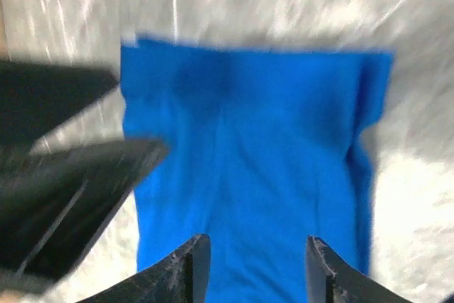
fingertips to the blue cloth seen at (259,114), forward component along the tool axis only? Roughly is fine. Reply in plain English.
Something like 9 centimeters.
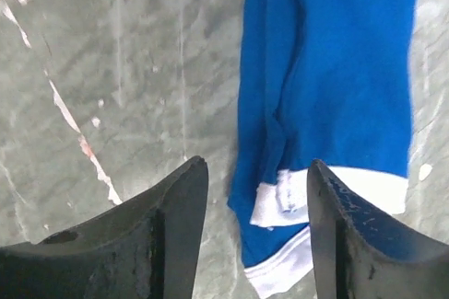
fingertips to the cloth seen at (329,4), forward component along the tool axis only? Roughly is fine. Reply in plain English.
Something like 9 centimeters.
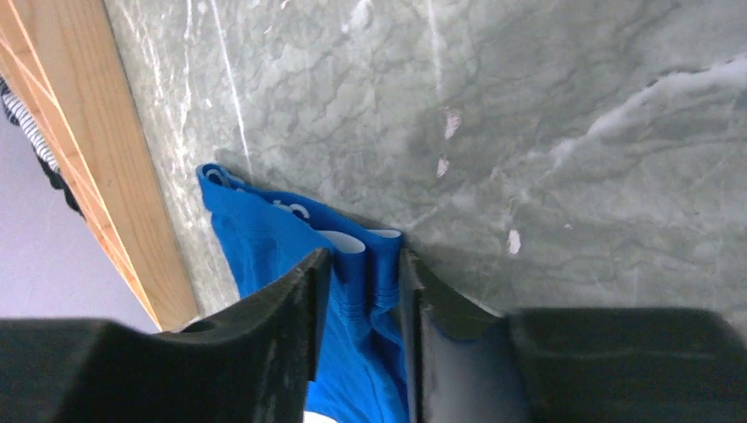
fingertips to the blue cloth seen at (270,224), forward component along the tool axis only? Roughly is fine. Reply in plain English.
Something like 4 centimeters.
